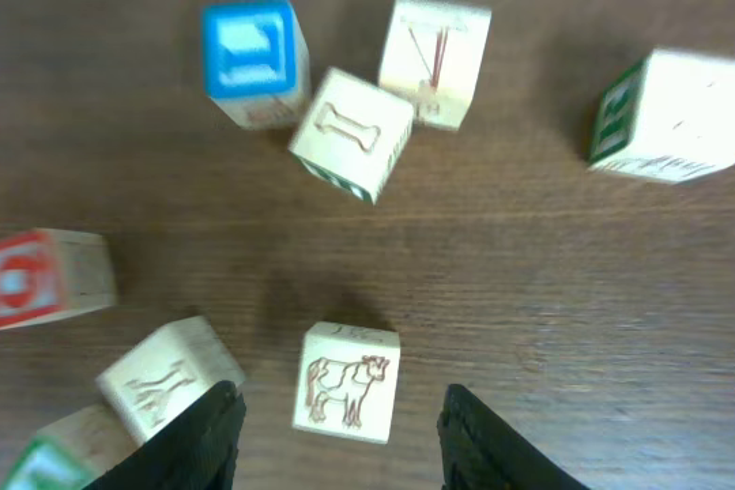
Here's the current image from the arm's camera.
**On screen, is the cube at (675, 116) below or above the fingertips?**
Above.

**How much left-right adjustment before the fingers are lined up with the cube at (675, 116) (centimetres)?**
Right by 10.5 centimetres.

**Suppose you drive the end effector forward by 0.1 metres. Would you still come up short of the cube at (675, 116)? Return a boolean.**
False

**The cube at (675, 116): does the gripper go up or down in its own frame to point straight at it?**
Up.

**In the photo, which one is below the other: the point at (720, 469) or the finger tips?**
The point at (720, 469).

